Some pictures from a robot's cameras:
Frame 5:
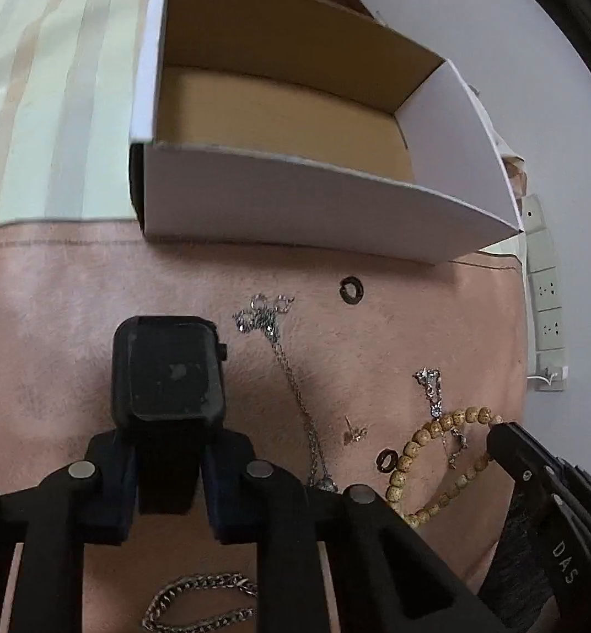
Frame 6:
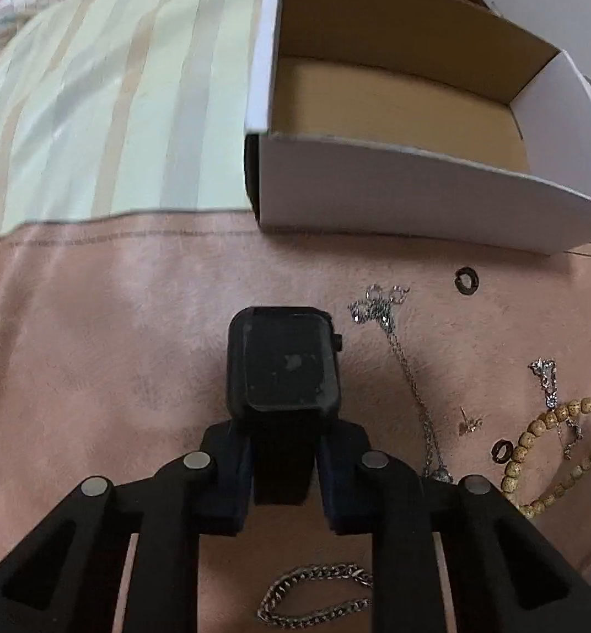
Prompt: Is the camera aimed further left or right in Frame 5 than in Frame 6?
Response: right

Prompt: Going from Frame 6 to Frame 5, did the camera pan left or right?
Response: right

